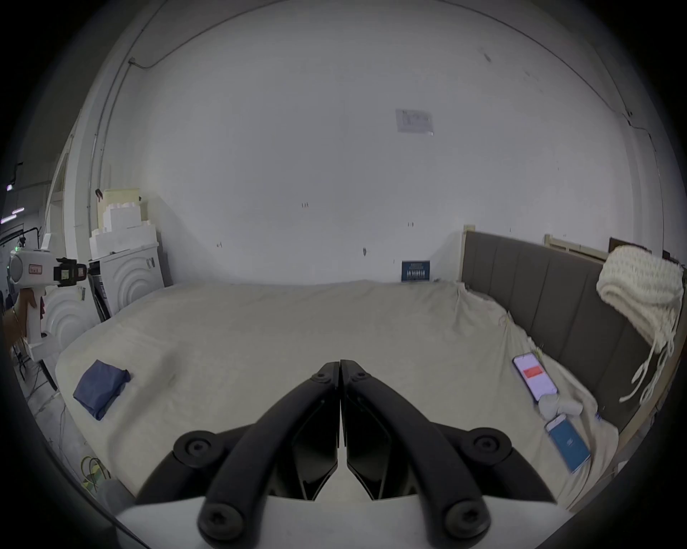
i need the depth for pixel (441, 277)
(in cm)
Pixel (441, 277) sits about 118.4 centimetres away.

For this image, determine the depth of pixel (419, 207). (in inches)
42.8 inches or so.

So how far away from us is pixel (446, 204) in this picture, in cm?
About 106.6 centimetres from the camera.

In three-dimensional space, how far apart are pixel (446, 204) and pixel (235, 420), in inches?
~52.6 inches

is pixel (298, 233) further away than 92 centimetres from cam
Yep.

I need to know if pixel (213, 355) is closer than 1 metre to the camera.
Yep.

